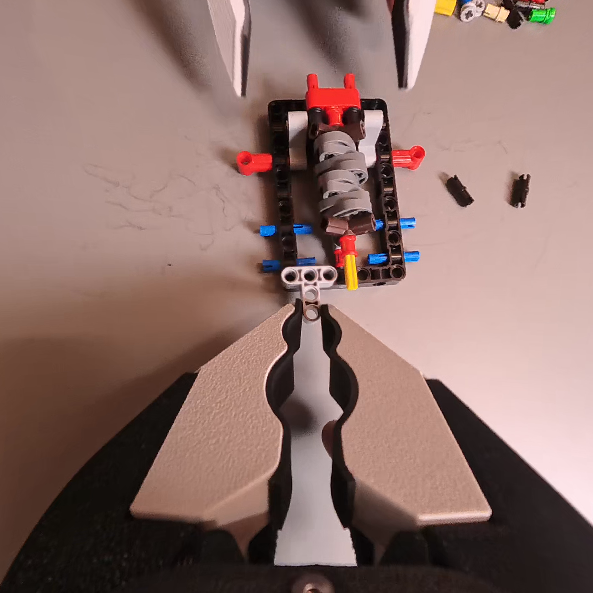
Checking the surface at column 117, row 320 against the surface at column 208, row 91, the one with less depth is the surface at column 117, row 320.
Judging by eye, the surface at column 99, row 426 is 6.0 inches from the camera.
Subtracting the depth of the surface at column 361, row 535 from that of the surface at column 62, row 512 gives -3.2 inches.
